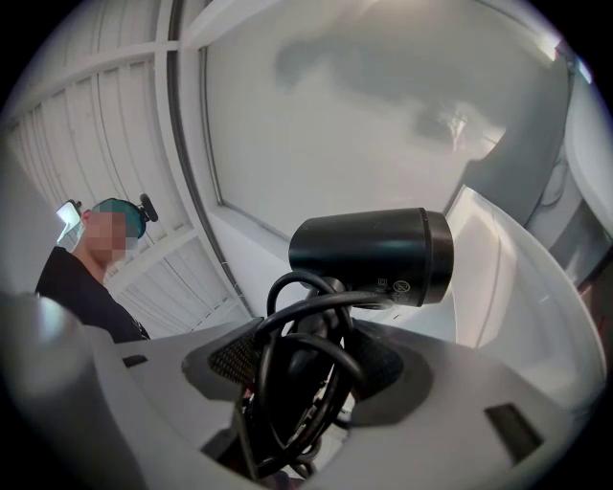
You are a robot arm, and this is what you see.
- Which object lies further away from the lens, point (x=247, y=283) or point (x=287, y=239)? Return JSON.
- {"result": "point (x=247, y=283)"}
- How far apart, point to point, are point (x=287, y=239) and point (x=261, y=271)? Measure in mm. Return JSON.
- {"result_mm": 469}
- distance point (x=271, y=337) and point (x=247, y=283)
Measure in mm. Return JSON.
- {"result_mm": 1968}
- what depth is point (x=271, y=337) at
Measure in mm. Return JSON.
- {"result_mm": 88}
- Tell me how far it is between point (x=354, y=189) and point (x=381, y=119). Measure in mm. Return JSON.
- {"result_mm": 302}
